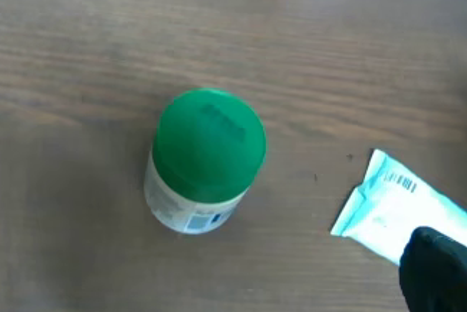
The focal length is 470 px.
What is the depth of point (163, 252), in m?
0.31
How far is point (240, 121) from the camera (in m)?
0.28
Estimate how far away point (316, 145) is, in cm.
37.9
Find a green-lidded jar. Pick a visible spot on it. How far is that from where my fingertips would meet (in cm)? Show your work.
Where the fingertips would meet: at (173, 253), depth: about 9.5 cm
Green-lidded jar: at (207, 154), depth: about 26.5 cm
Forward = object depth - fingertip depth = 26.5 - 9.5 = 17.0 cm
Right of the fingertips: about 1.8 cm
Down from the fingertips: about 0.4 cm
Total distance = sqrt(forward^2 + right^2 + down^2) = sqrt(17.0^2 + 1.8^2 + 0.4^2) = 17.1 cm
